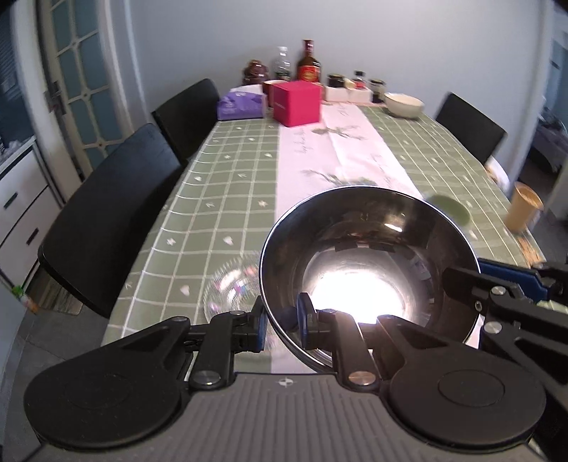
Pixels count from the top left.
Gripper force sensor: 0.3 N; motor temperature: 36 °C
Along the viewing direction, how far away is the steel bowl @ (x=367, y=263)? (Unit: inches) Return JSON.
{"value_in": 7}

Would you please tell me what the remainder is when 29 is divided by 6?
The remainder is 5.

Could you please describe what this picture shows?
A black robotic gripper holds a shiny, dark metallic bowl over a dining table with a green checked covering, with chairs around it and bottles, boxes and jars at the far end.

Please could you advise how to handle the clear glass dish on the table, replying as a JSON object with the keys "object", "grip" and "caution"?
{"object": "clear glass dish", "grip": "hold the rim gently but securely and keep it level", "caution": "glass can break, so move it slowly and set it down softly"}

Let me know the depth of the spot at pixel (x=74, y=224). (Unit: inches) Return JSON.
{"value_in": 12}

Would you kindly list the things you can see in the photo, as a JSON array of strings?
["black gripper", "shiny metallic bowl", "table with green checked covering", "pale table runner", "clear glass dish", "dark chairs", "bright pinkish-red box", "purple box", "bottles", "small jars", "small cream bowl", "tan cup", "white drawers", "door with glass panes"]

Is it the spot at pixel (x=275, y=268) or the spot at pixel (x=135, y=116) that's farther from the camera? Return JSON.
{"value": "spot at pixel (x=135, y=116)"}

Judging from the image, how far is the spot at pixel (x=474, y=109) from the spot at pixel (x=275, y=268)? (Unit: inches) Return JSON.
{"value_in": 37}

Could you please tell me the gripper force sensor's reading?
It reads 0.3 N.

